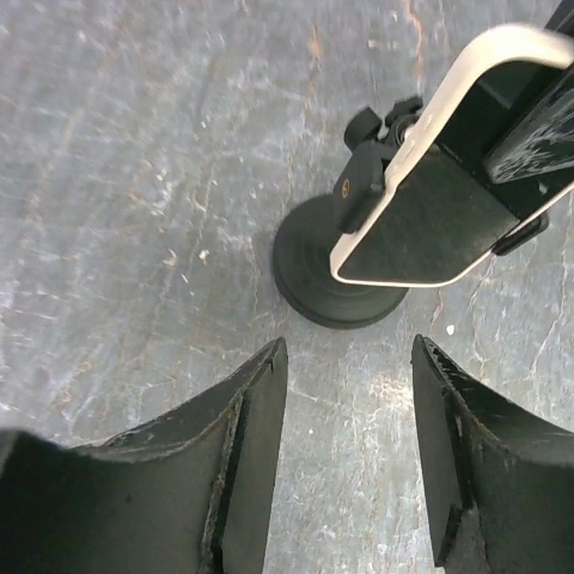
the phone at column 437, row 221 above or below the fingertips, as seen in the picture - Above
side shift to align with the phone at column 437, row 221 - Right 3.7 cm
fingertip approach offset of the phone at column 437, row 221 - 7.0 cm
